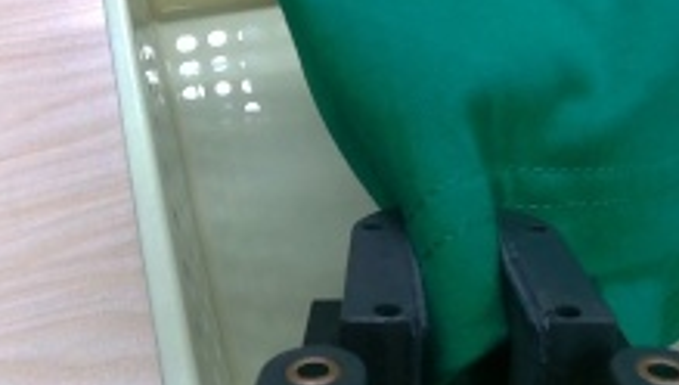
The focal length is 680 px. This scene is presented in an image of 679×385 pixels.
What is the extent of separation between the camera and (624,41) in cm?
13.9

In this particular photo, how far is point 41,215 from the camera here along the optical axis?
0.247 m

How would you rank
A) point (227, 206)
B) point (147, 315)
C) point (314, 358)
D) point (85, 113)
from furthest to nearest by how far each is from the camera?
1. point (85, 113)
2. point (227, 206)
3. point (147, 315)
4. point (314, 358)

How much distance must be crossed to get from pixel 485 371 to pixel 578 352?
2.2cm

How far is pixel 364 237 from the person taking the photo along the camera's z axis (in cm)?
10.2

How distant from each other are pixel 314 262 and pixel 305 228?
0.58 inches

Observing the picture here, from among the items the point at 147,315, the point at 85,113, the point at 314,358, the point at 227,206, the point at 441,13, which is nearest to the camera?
the point at 314,358

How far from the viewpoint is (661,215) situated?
135 mm

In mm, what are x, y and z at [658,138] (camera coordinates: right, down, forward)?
(67, -11, 137)

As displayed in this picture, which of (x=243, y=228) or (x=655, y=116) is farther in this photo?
(x=243, y=228)

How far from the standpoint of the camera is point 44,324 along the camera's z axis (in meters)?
0.219

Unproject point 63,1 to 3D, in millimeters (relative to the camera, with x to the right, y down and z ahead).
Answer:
(-127, -88, 327)

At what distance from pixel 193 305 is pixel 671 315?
0.369 ft

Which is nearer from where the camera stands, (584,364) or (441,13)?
(584,364)

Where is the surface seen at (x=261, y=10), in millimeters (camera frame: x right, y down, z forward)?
(-35, -83, 318)

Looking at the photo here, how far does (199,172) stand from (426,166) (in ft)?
0.529

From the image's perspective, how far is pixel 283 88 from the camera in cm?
28.4

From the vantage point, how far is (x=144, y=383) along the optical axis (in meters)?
0.206

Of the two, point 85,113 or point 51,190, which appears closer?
point 51,190

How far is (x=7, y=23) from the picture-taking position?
0.316 metres

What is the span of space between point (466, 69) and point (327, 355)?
6.2 centimetres

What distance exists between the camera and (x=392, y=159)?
11.0 cm
